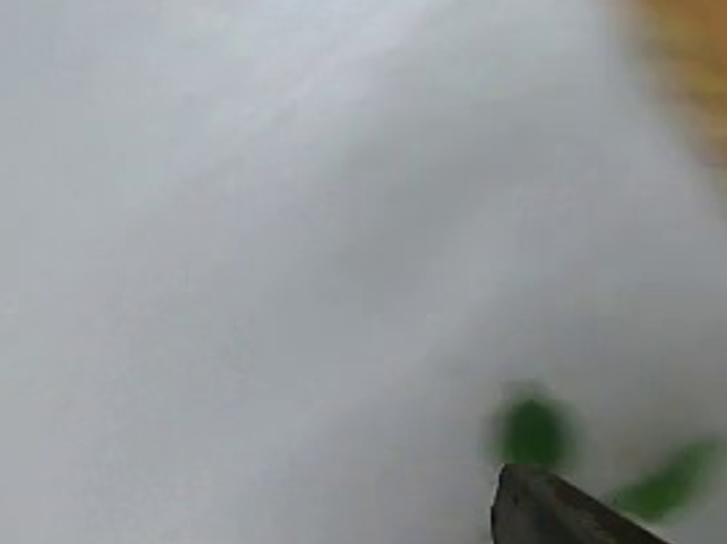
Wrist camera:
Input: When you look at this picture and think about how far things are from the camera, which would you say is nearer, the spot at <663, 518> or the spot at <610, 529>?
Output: spot at <610, 529>
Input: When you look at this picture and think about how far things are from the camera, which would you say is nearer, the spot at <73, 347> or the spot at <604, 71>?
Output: spot at <604, 71>
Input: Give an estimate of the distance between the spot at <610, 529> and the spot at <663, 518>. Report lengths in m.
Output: 0.197
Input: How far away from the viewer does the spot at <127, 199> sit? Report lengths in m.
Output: 0.318
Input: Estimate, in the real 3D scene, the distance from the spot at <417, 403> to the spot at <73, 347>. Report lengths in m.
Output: 0.111
